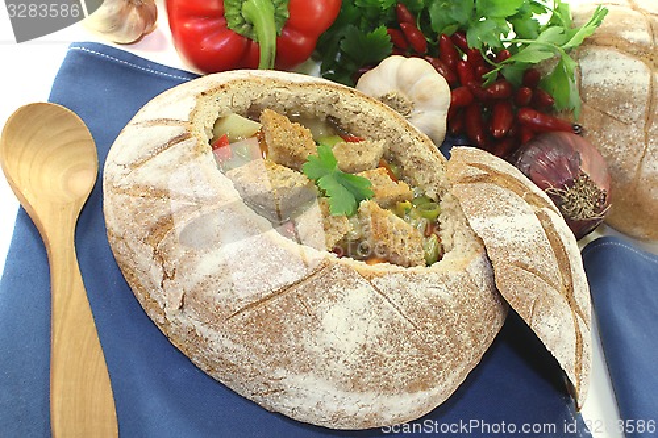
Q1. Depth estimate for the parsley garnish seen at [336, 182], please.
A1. 563 millimeters

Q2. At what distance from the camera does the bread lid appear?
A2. 570 millimeters

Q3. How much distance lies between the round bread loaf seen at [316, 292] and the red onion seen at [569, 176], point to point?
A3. 222 millimeters

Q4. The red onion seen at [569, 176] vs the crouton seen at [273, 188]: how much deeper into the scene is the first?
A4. 121 millimeters

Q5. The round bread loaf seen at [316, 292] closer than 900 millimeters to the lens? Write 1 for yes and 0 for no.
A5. 1

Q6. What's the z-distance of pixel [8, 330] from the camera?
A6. 556 millimeters

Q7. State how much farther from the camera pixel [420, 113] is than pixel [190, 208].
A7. 153 millimeters

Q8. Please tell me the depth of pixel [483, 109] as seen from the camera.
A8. 743 millimeters

